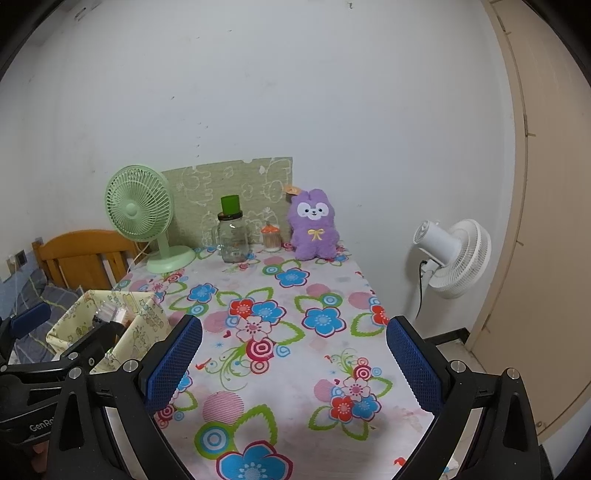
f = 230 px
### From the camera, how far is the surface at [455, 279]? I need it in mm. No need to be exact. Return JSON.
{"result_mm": 563}

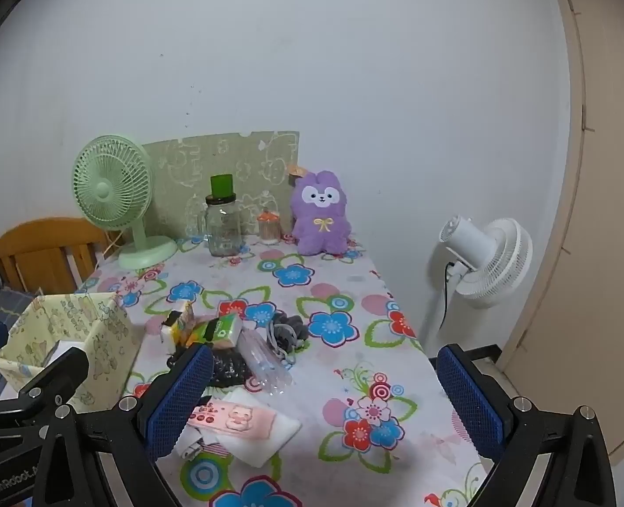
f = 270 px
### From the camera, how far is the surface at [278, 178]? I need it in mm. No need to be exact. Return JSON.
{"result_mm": 695}

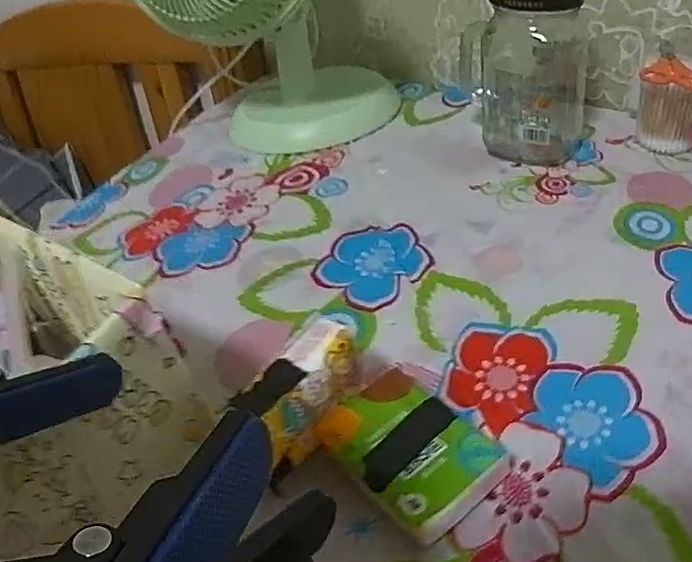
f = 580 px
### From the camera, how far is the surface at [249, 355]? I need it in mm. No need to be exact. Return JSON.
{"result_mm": 332}

